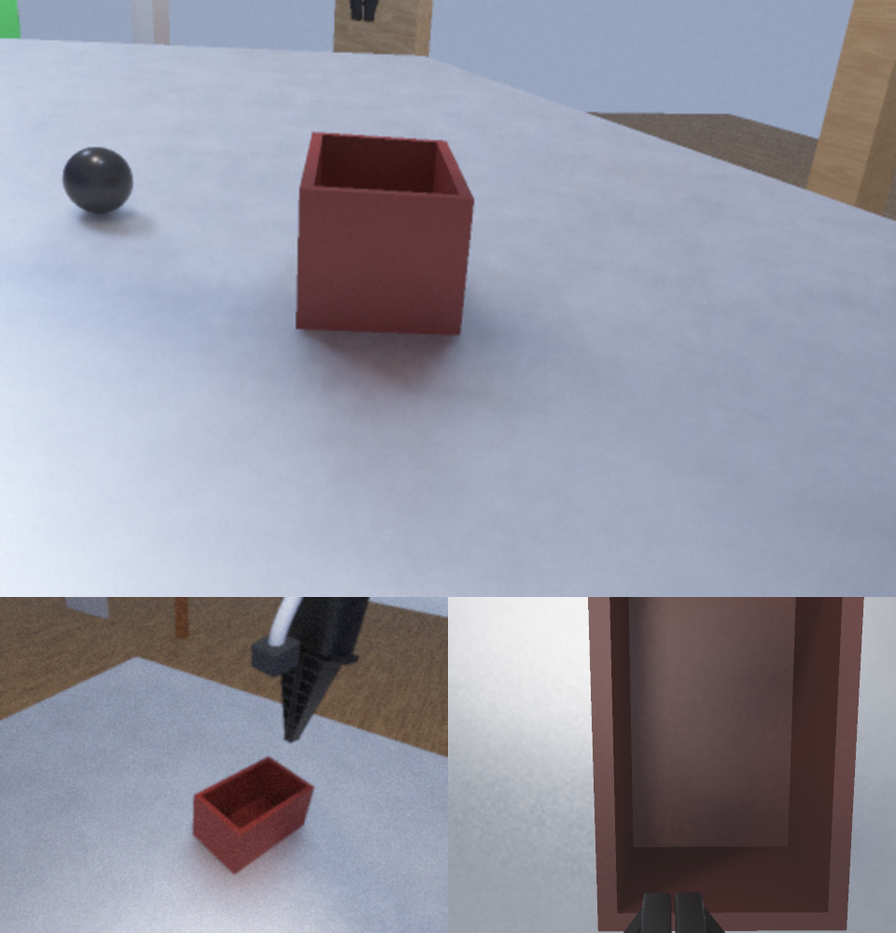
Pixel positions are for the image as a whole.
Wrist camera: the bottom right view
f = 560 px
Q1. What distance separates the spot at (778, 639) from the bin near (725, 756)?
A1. ~5 cm

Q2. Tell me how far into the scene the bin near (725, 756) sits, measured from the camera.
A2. ~24 cm

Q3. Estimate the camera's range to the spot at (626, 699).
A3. ~22 cm

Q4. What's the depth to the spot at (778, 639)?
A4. ~23 cm

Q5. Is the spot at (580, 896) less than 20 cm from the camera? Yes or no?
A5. no

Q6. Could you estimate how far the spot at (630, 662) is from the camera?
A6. ~24 cm

